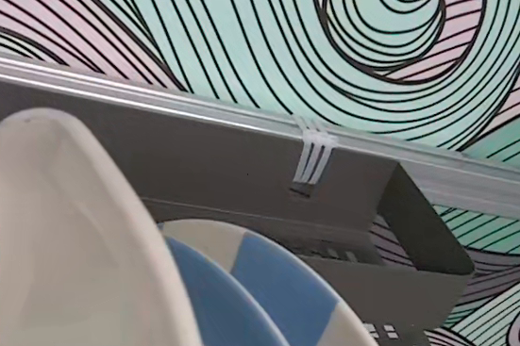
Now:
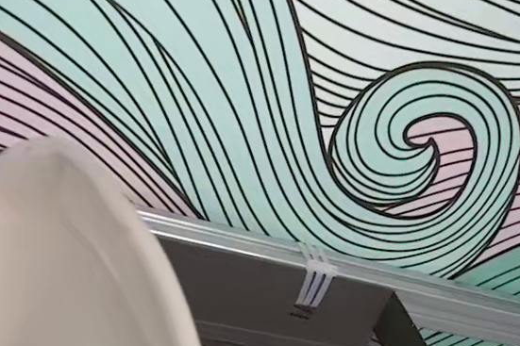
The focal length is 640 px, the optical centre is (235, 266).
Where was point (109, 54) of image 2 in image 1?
out of view
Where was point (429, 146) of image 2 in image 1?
out of view
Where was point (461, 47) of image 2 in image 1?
out of view
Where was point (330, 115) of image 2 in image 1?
out of view
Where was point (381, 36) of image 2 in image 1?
out of view
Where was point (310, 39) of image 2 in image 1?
out of view
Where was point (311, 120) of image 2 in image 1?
out of view
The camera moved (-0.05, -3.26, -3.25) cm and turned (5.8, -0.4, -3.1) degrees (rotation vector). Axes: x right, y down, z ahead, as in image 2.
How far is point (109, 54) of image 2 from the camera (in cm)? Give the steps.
In image 1: out of view, so can't triangulate
Depth by eye ≈ 38.3 cm
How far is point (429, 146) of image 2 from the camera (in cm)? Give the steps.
In image 1: out of view, so can't triangulate
Depth by eye ≈ 45.2 cm
